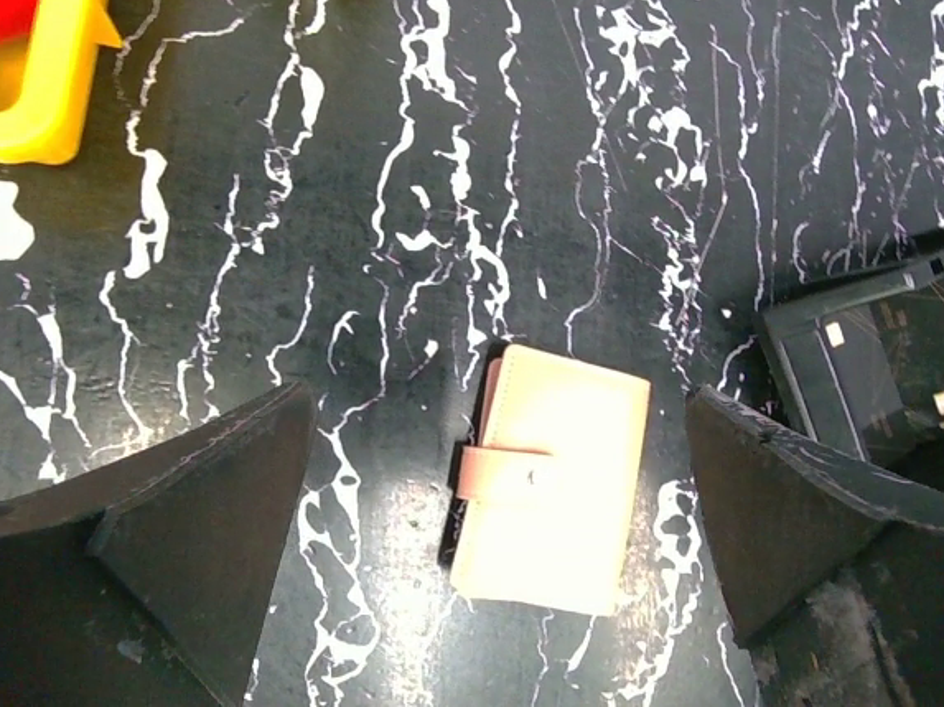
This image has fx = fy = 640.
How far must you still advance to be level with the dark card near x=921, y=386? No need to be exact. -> 11 centimeters
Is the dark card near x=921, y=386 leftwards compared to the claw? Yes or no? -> no
